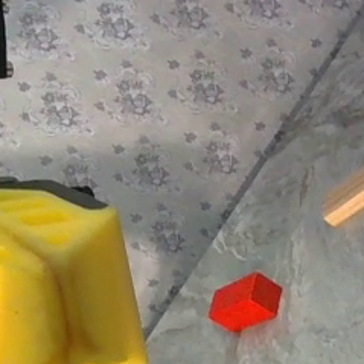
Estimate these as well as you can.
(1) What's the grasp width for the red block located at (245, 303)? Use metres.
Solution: Approx. 0.040 m.
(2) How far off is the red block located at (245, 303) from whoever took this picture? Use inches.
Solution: Approx. 19.7 in.
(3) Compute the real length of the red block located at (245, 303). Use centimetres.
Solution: Approx. 6.7 cm.
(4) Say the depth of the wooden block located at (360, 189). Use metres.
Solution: Approx. 0.464 m.
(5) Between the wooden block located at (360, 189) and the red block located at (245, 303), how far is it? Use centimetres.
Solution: Approx. 12.9 cm.
